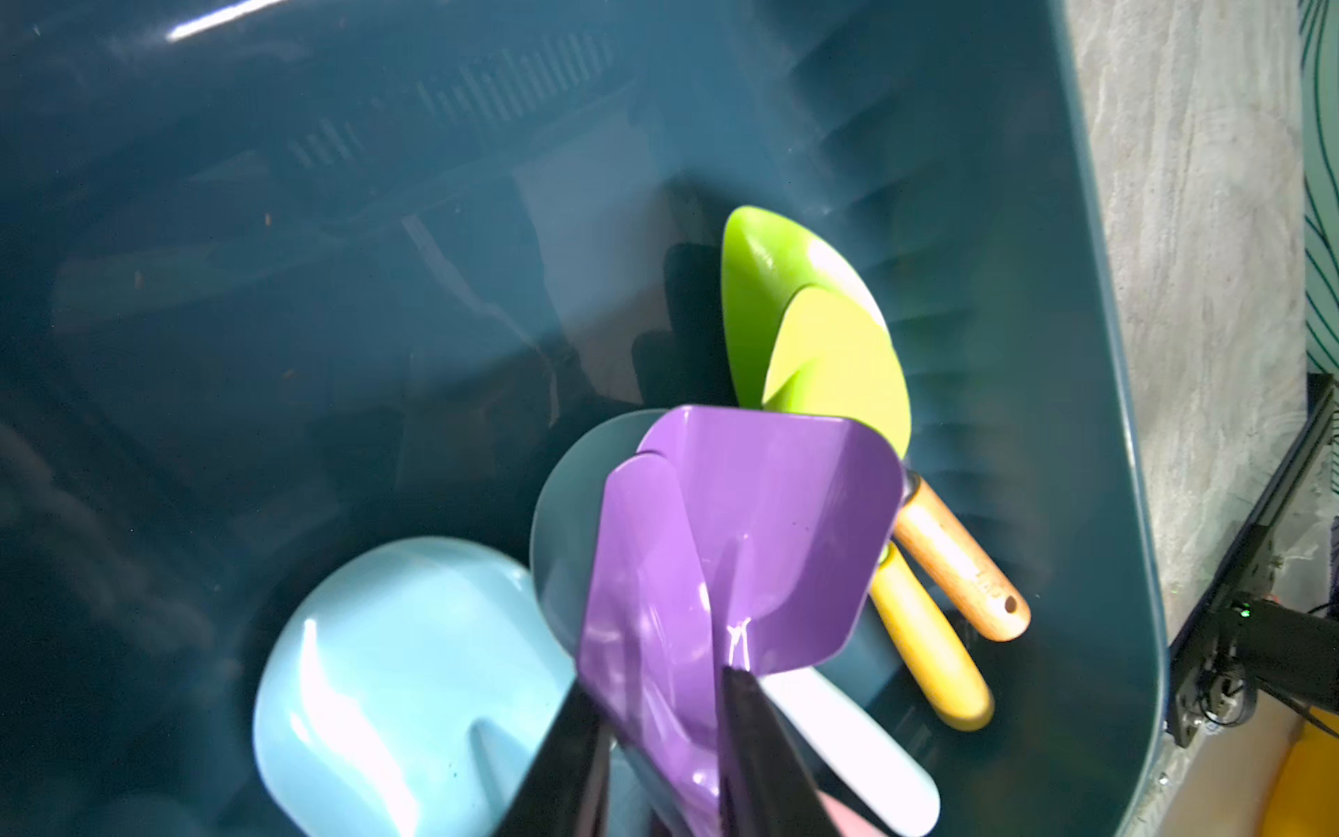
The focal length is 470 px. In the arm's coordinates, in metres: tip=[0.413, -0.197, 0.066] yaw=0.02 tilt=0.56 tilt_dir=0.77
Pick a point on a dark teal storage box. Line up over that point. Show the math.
Dark teal storage box: pixel (360, 228)
Where the gripper would land: (662, 688)
Error right in the picture ~ -0.053 m
Error up in the picture ~ 0.092 m
Picture right, in the arm's axes = (cos(yaw), sin(yaw)) = (cos(0.02), sin(0.02)) = (1.000, 0.020)
Picture up, in the arm's axes = (-sin(yaw), cos(yaw)) = (-0.020, 1.000)
Move = error right * picture right + error up * picture up = -0.053 * (1.000, 0.020) + 0.092 * (-0.020, 1.000) = (-0.055, 0.091) m
Target = tip + move = (0.413, -0.197) + (-0.055, 0.091) = (0.358, -0.106) m
Length of the move = sqrt((-0.055)**2 + 0.091**2) = 0.106 m
Already lined up (within 0.02 m)? 0.106 >= 0.02, so no
